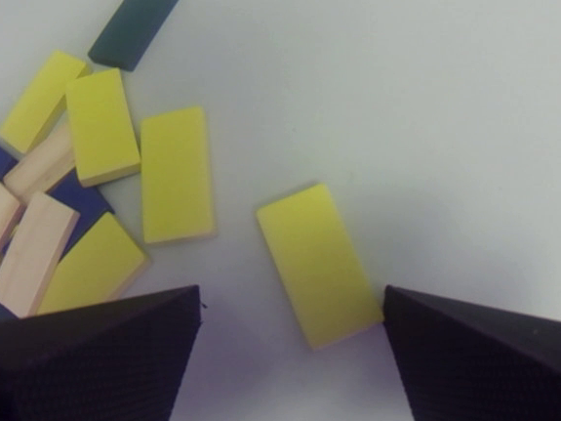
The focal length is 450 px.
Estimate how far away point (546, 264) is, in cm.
11.4
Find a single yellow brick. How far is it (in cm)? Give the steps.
Pixel: (315, 263)
Edge pixels: (288, 196), (348, 334)
Size in pixels = sqrt((348 - 288)^2 + (334 - 196)^2) = 150 px
Actual size: about 4.1 cm
Distance = focal length * actual size / size in pixels = 450 * 4.1 / 150 = 12.3 cm
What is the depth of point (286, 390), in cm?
11.1
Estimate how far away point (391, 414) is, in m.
0.11
